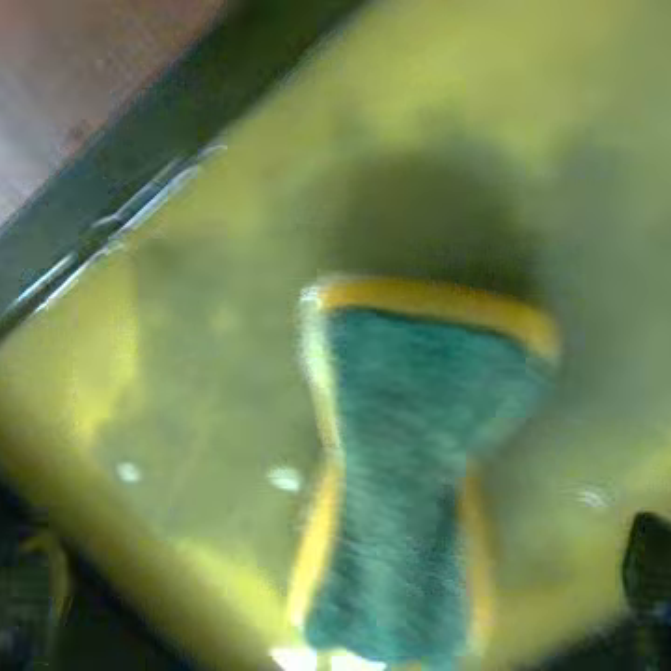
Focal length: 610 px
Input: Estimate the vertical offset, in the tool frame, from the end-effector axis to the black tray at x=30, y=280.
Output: The gripper should go 2.0 cm up.
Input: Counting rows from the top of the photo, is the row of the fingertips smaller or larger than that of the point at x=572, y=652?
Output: The row number is smaller for the fingertips.
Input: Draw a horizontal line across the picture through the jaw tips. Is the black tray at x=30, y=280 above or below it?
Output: In the picture, the black tray at x=30, y=280 is above the jaw tips.
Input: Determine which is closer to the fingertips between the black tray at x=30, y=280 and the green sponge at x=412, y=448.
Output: It would be the green sponge.
